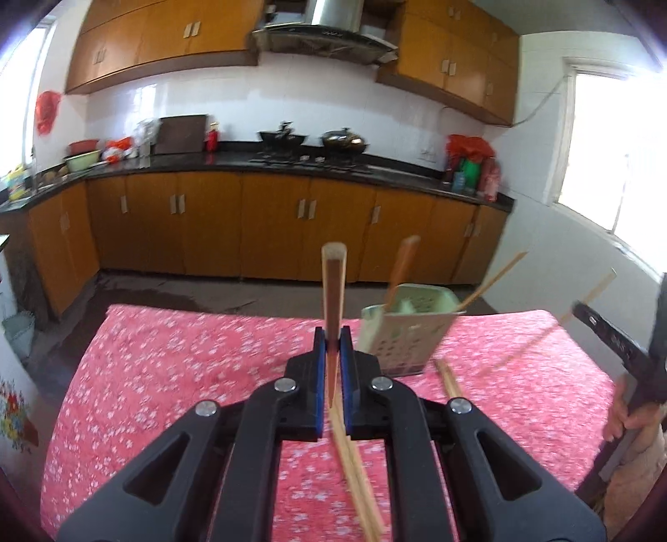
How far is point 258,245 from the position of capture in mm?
1473

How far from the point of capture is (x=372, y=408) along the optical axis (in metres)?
0.069

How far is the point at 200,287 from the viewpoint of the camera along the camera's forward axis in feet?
4.894

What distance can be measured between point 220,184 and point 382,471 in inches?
55.18

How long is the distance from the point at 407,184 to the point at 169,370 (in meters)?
1.486

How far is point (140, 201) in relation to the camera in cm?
117.5

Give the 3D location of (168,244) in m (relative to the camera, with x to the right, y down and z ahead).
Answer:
(-1.015, -0.169, 1.352)

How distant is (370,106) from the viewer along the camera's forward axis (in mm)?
1632

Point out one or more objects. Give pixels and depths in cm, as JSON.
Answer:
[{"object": "table", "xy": [167, 367], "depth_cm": 31.3}, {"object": "perforated green holder", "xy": [407, 334], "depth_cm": 33.2}]

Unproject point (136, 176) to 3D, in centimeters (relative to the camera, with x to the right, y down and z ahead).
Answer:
(-113.7, -55.9, 109.1)

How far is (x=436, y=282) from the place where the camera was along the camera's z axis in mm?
1865

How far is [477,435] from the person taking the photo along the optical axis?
5.1cm

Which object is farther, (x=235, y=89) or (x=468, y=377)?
(x=235, y=89)

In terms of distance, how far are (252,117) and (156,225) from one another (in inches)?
39.43

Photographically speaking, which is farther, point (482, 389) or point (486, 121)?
point (486, 121)

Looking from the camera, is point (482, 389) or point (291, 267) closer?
point (482, 389)

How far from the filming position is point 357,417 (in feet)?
0.216

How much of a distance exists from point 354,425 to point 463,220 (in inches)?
72.31
